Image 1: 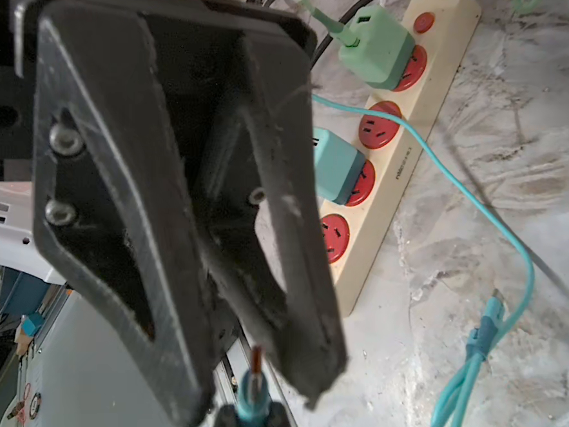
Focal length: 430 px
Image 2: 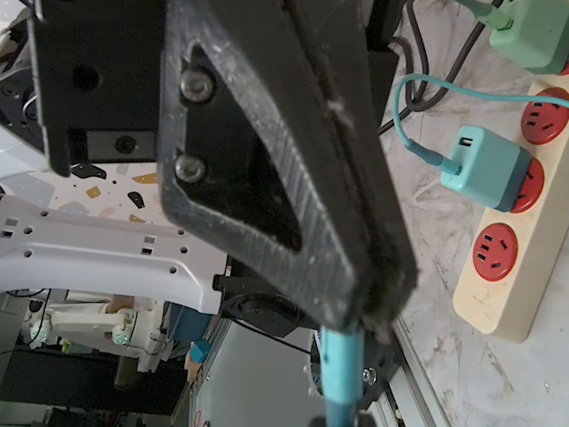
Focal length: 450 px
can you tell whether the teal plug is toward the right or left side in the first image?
Right

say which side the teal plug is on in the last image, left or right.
Right

